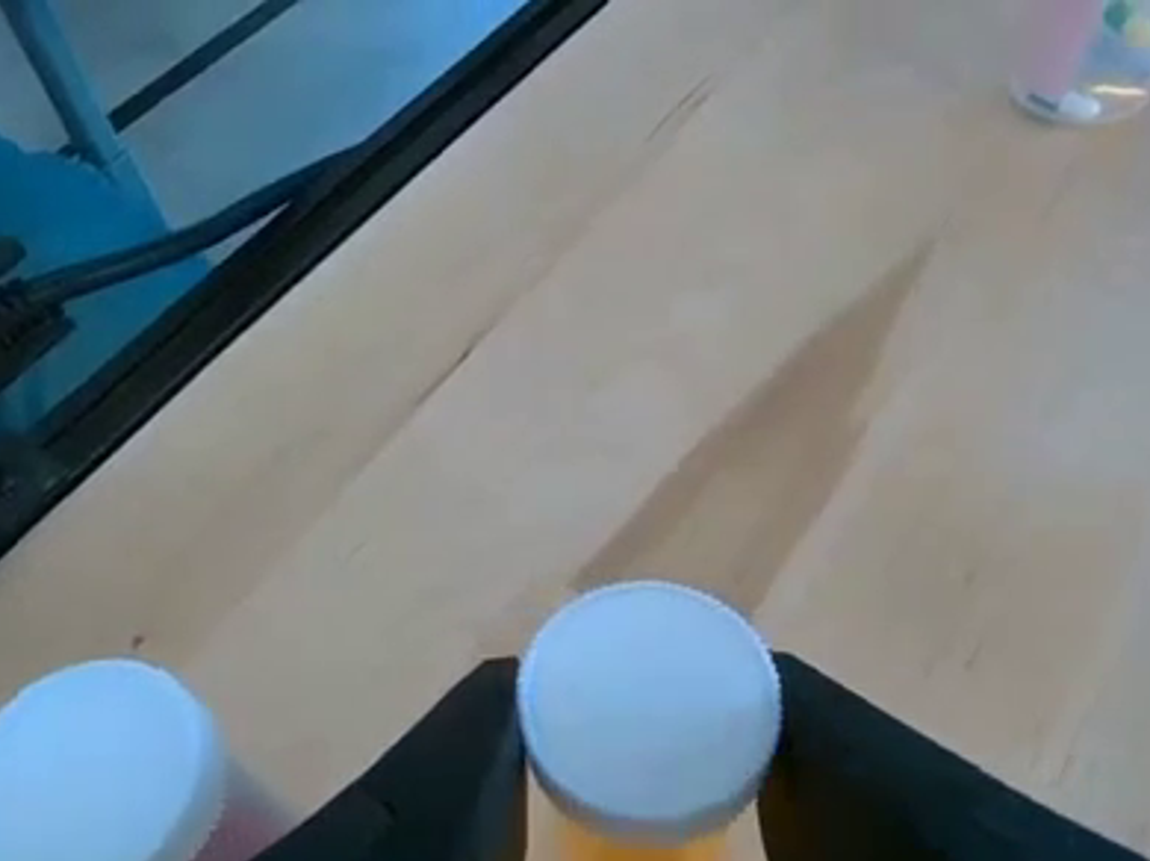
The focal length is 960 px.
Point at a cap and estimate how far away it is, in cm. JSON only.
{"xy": [644, 676], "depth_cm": 9.5}
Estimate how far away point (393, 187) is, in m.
0.24
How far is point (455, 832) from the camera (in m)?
0.07
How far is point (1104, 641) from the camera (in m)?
0.16
